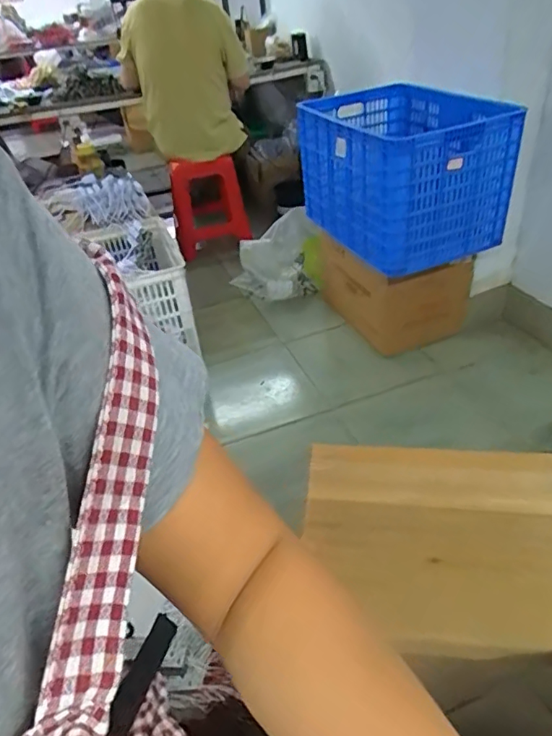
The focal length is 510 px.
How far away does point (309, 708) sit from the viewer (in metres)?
0.233

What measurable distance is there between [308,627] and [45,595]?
0.123 metres

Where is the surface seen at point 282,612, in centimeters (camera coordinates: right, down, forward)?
(0.3, 12.3, 25.8)

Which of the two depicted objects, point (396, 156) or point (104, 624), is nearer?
point (104, 624)

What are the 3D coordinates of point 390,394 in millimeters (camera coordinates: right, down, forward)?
(343, 79, 1528)

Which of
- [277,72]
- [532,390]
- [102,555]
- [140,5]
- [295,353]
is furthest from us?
[277,72]

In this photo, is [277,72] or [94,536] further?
[277,72]

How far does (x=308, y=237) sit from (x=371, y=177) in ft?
2.327

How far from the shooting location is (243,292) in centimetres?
212.4

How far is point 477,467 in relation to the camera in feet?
2.254

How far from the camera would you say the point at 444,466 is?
2.264ft

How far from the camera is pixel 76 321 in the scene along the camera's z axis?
21.1 centimetres

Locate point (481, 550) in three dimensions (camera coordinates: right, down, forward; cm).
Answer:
(24.1, 21.4, 59.9)

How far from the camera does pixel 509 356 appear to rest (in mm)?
1588

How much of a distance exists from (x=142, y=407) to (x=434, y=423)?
133.3 cm

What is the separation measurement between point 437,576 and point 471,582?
37 mm

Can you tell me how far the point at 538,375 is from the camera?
5.062ft

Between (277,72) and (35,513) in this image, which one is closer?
(35,513)

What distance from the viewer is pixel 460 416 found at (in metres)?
1.466

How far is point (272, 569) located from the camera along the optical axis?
0.276 metres

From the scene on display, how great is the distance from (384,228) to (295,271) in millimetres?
720

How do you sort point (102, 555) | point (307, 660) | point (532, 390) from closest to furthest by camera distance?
point (102, 555), point (307, 660), point (532, 390)

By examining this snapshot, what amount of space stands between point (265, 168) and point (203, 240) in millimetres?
613
